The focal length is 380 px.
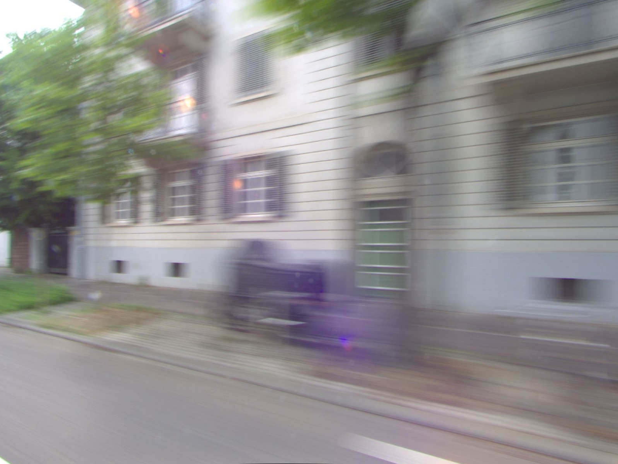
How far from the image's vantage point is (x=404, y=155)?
4.26 meters

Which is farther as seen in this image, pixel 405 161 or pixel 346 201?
pixel 346 201

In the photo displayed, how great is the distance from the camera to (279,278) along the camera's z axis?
529 cm

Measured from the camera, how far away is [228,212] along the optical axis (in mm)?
10951

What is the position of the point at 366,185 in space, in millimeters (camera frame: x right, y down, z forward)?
(1405, -1116, 9522)

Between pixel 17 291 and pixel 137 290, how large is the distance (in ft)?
10.1

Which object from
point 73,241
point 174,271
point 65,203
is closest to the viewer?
point 174,271

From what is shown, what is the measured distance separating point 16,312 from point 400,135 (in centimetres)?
876

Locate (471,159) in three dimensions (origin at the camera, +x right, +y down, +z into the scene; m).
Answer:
(3.39, -1.45, 8.21)

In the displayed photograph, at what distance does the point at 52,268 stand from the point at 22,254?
6.78 feet

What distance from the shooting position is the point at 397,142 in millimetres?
4375

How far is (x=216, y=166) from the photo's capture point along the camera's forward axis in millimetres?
11334

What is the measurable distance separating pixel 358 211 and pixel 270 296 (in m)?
5.18

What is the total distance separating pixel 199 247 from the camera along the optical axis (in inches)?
456

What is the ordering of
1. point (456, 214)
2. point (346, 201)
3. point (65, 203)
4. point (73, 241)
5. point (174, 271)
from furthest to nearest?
point (65, 203) → point (73, 241) → point (174, 271) → point (346, 201) → point (456, 214)

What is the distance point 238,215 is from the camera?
10.9 m

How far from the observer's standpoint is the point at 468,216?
822 cm

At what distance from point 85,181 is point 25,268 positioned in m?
14.2

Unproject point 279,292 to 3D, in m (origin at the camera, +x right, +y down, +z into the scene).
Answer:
(-0.42, 0.83, 5.34)

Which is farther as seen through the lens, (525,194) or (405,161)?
(525,194)

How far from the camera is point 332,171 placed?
31.0ft

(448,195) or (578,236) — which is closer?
(578,236)

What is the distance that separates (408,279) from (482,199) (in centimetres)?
474
